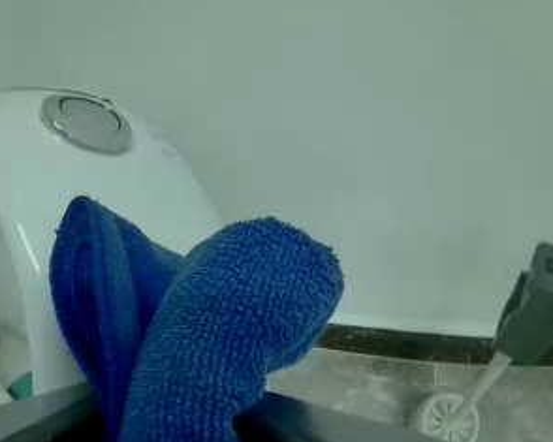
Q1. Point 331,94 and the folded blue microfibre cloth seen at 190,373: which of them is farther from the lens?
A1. Point 331,94

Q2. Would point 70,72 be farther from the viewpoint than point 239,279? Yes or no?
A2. Yes

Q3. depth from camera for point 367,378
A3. 21.9 in

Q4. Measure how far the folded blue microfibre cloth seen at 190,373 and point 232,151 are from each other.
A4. 16.1 in

